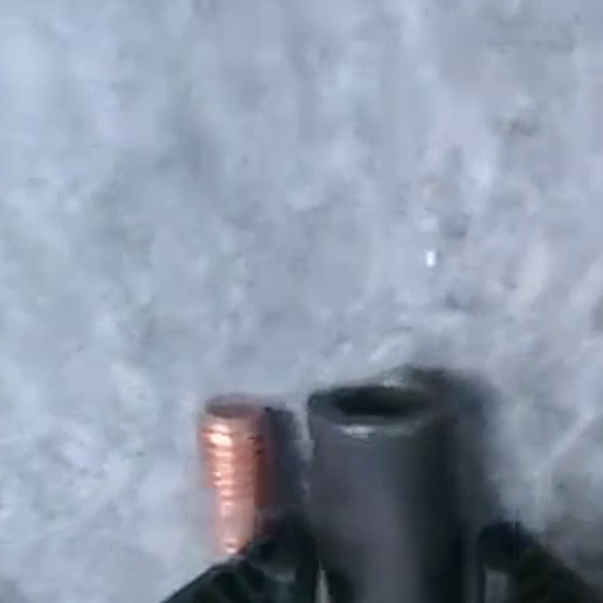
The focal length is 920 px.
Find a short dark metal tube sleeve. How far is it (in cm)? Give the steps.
Location: (387, 514)
Opposite edges: (315, 526), (458, 518)
Span in pixels = sqrt((458 - 315)^2 + (526 - 518)^2) = 143 px
Physical span ≈ 1.8 cm
Depth = focal length * physical span / span in pixels = 920 * 1.8 / 143 = 11.6 cm
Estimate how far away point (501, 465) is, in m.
0.125
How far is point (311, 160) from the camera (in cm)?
10.9
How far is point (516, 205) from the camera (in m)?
0.111
